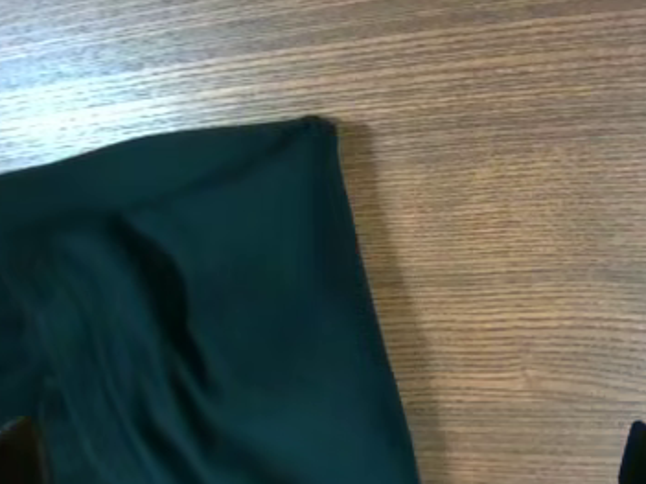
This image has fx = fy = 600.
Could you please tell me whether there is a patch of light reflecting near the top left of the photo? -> Yes, there is a bright reflection near the top left.
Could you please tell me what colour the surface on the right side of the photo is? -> The surface is brown.
What distance is the point at (30, 449) from the camera at? Answer in inches. -> 3.5in
What distance separates the spot at (173, 324) from the camera? Answer in inches. -> 10.3in
At what distance from the camera does the point at (542, 242) appear? Answer in inches. -> 8.9in
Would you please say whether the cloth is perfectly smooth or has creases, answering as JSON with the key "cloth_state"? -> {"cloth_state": "creased"}
